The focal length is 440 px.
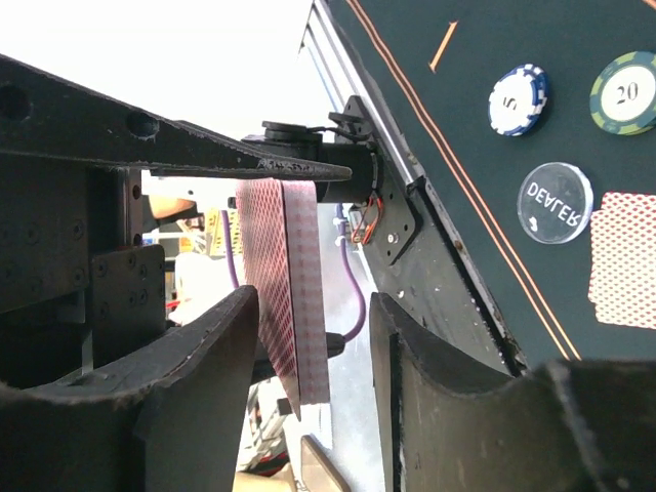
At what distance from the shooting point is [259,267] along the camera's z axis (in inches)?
6.05

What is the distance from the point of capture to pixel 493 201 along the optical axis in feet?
1.046

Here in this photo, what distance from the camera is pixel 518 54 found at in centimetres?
29.2

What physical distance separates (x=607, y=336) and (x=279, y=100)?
62.7 cm

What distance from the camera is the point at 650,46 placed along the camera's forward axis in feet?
0.710

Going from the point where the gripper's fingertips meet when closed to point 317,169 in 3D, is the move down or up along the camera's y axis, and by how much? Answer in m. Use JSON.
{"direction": "up", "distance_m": 0.045}

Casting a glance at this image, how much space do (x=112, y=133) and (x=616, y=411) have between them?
12.5 cm

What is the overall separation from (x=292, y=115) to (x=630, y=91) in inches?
21.79

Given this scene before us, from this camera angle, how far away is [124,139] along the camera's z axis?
0.121m

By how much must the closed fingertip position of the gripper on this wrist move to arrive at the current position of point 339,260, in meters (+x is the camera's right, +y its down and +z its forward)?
(0.021, 0.002, 0.419)

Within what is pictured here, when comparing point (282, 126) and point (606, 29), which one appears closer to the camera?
point (606, 29)

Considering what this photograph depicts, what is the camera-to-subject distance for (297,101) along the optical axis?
2.267 ft

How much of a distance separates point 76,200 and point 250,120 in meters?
0.662

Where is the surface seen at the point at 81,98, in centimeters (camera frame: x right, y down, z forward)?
(-6.3, -3.7, 11.1)

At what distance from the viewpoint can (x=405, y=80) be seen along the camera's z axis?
41.5 cm

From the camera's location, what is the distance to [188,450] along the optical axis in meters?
0.075

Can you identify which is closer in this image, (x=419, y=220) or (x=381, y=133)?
(x=419, y=220)

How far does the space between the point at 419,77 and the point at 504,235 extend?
173mm

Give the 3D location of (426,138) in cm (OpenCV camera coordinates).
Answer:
(8.8, -9.5, 38.9)

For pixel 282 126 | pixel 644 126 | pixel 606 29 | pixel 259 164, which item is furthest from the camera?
pixel 282 126

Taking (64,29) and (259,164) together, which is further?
(64,29)

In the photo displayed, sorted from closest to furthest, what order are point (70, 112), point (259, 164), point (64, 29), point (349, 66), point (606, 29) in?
point (70, 112)
point (259, 164)
point (606, 29)
point (349, 66)
point (64, 29)

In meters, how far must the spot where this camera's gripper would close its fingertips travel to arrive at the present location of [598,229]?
0.186

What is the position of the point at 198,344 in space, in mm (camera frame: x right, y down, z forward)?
(-27, 21, 92)

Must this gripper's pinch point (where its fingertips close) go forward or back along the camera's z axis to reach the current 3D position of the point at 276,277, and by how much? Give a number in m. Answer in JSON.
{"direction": "back", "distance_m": 0.020}

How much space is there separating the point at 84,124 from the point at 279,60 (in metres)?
0.628

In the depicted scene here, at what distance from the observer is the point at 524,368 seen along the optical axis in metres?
0.315
